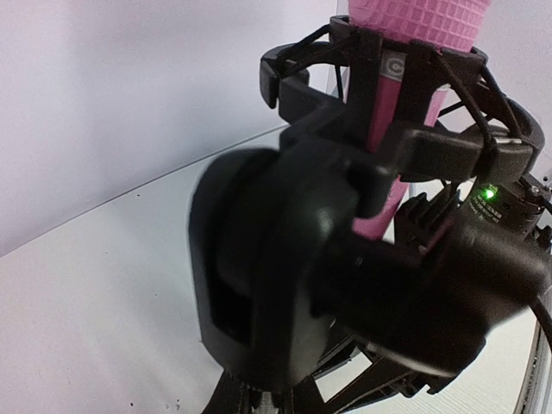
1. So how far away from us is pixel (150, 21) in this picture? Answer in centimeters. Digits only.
40.7
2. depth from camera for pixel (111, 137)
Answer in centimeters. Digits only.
46.7
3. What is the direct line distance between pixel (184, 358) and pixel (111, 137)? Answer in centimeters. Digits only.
38.8
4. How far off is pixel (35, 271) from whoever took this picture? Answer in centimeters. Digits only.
35.3
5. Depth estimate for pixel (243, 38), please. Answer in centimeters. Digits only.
56.2
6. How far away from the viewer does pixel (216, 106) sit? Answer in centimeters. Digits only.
60.9
